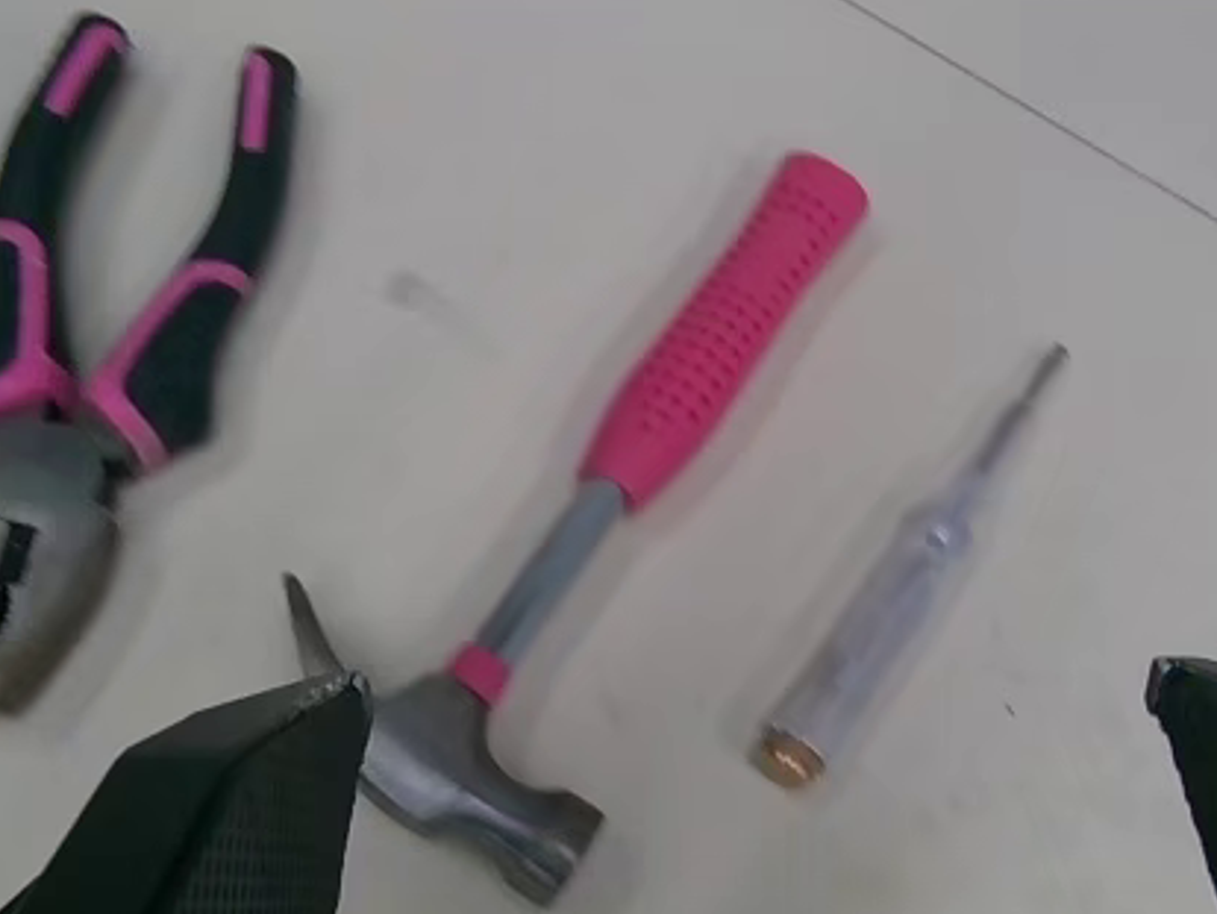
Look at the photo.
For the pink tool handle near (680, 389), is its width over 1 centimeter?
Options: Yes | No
Yes
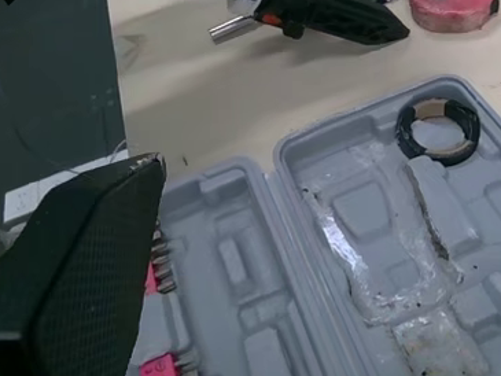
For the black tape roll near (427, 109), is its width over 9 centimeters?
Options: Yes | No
No
